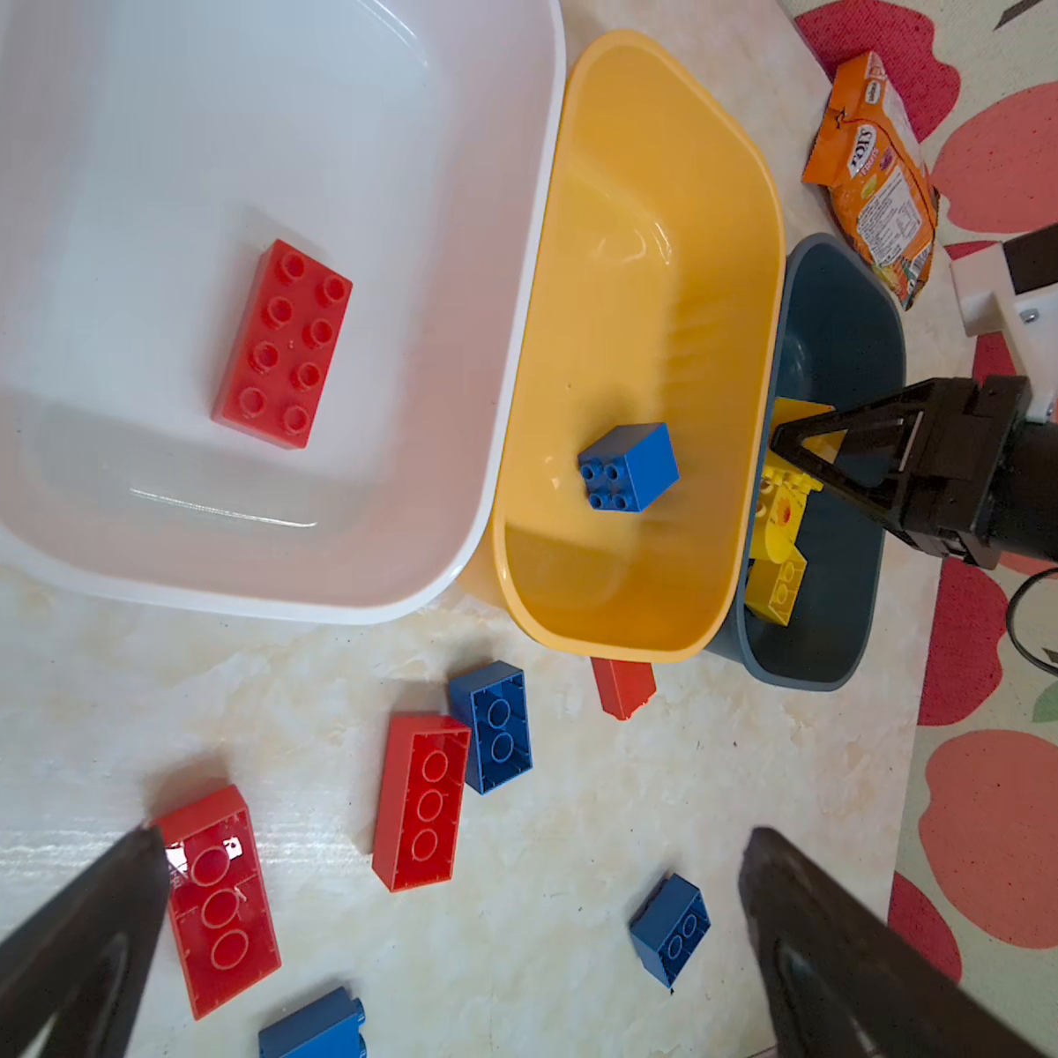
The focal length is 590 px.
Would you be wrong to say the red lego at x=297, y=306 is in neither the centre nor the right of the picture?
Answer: No
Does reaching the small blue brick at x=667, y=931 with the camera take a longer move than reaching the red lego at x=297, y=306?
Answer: Yes
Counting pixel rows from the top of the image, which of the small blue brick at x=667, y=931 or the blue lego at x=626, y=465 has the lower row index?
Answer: The blue lego
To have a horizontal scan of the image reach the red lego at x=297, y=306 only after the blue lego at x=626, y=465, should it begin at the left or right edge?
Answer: Right
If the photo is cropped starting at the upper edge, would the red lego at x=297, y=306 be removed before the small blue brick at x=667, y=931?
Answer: Yes
